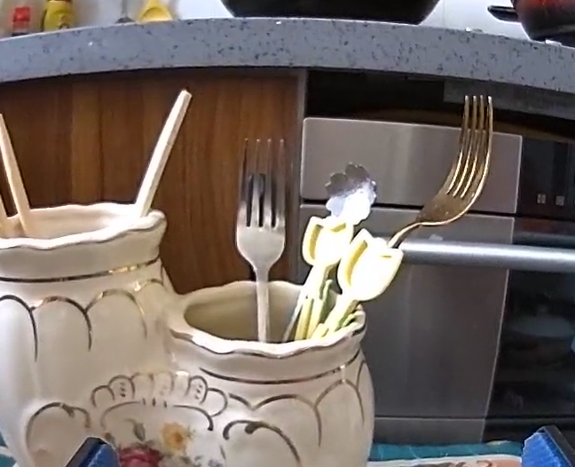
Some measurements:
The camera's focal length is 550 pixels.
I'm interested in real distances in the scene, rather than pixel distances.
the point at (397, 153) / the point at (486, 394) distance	258 mm
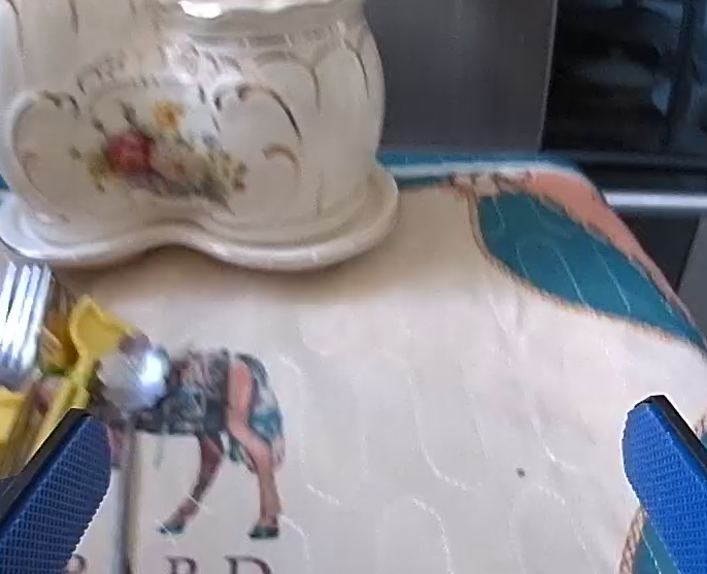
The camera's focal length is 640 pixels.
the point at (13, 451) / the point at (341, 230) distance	152 mm
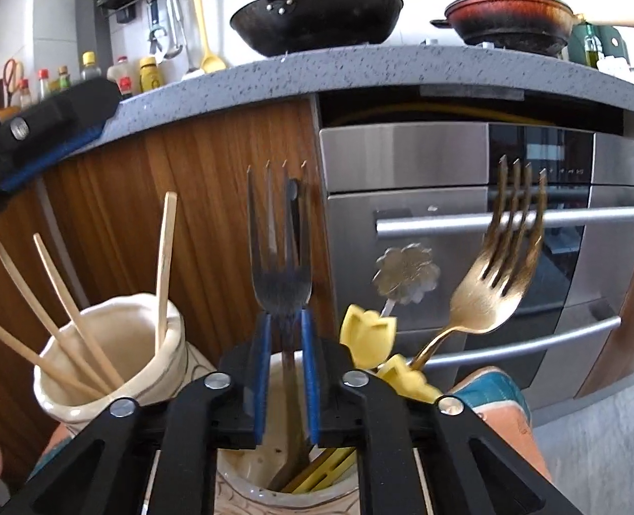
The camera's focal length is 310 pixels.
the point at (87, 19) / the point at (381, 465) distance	1249 mm
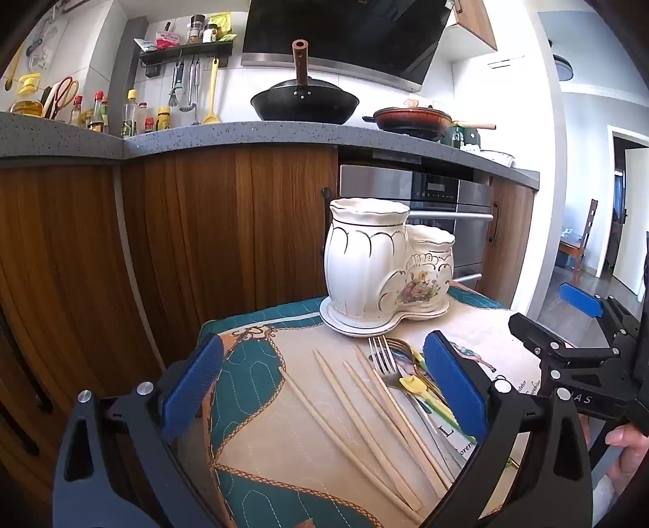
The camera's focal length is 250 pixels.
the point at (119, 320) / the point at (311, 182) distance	477 mm
